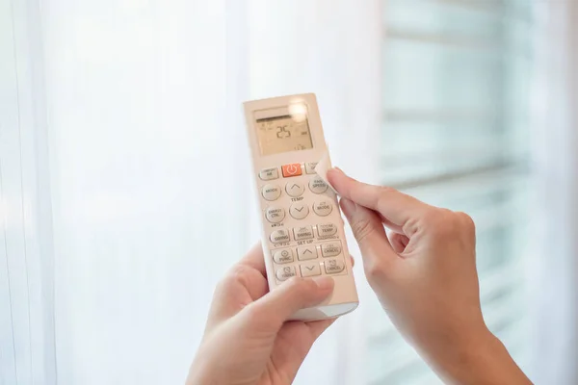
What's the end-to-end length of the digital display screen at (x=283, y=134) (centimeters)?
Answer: approximately 3.6 cm
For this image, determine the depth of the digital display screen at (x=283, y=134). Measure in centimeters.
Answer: approximately 59.1 cm
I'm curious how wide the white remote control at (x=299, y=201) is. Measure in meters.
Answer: approximately 0.050 m
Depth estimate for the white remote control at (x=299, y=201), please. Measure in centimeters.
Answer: approximately 57.9 cm
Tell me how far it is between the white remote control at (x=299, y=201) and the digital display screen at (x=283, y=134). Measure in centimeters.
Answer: approximately 4.9 cm
